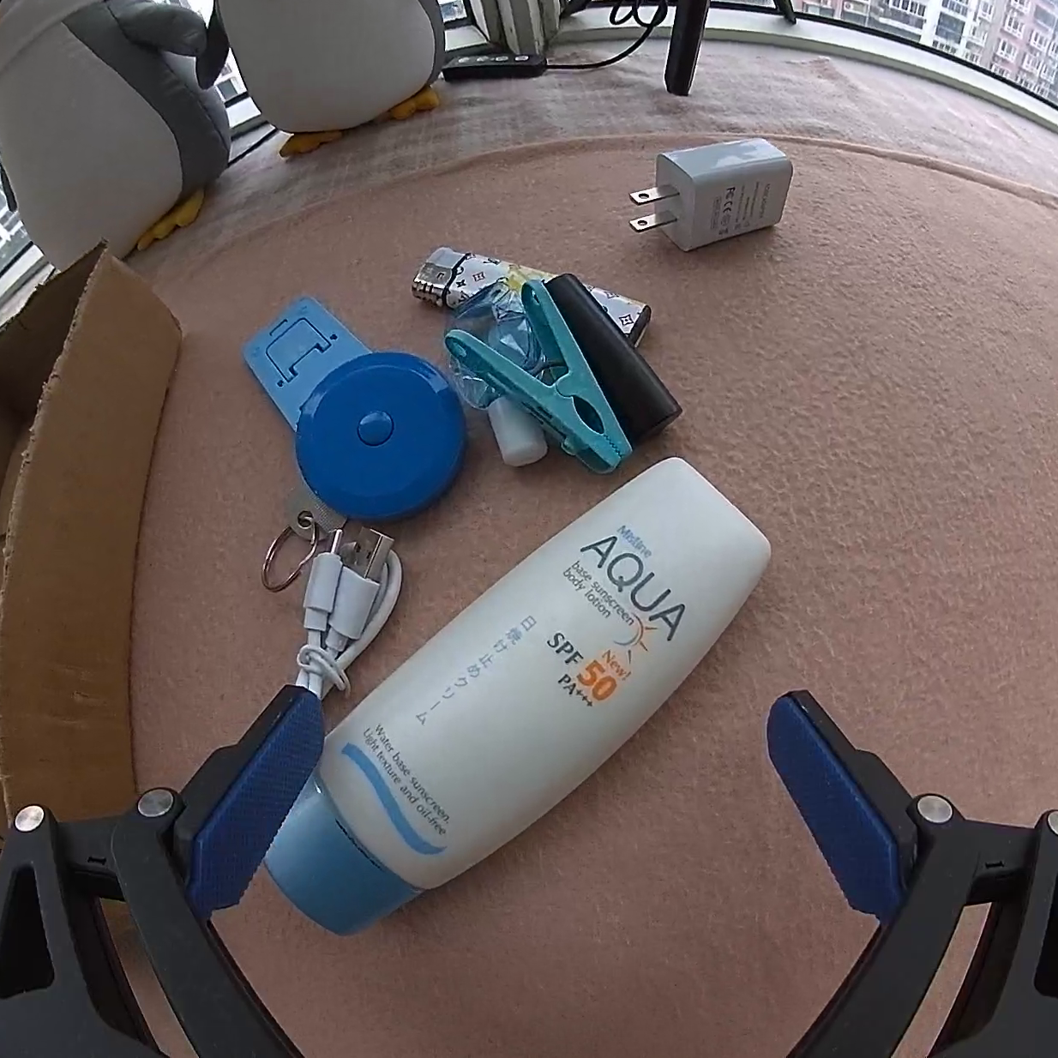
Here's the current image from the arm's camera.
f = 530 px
Question: Answer false or true: the white charger plug at (724,189) is to the right of the white Mistine Aqua sunscreen tube at (509,707).
Answer: True

Question: Moving the white Mistine Aqua sunscreen tube at (509,707) only sideways to close the gap with the white charger plug at (724,189), does it go left or right?
Answer: Right

